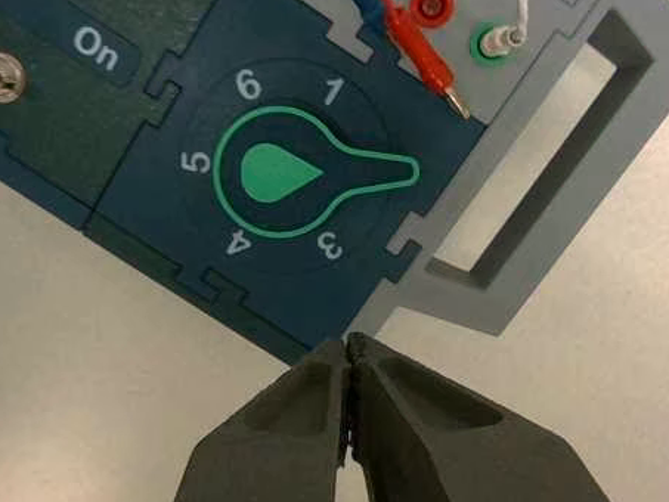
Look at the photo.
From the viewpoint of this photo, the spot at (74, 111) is 21 cm away.
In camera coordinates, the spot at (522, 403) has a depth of 32 cm.
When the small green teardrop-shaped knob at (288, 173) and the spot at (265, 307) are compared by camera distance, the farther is the spot at (265, 307).
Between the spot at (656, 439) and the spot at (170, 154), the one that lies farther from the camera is the spot at (656, 439).
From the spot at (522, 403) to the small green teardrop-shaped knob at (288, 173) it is 20 cm.
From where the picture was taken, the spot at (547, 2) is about 20 cm away.
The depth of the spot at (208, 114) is 21 cm.
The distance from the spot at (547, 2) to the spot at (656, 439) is 24 cm.
